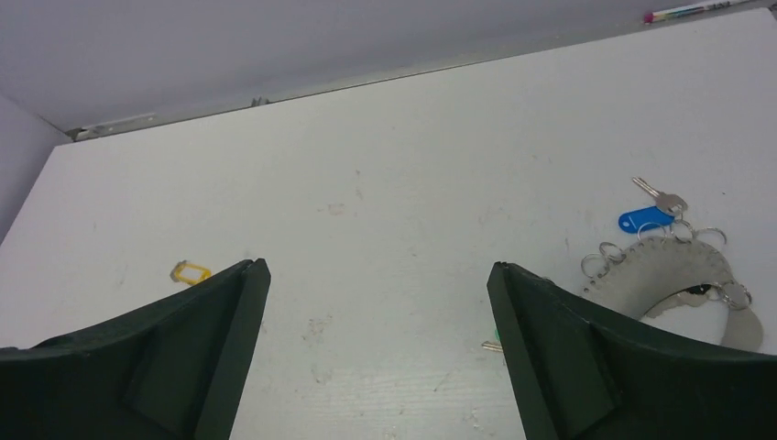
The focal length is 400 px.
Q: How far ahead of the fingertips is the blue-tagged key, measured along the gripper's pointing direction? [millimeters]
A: 159 mm
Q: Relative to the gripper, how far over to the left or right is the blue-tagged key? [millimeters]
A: right: 253 mm
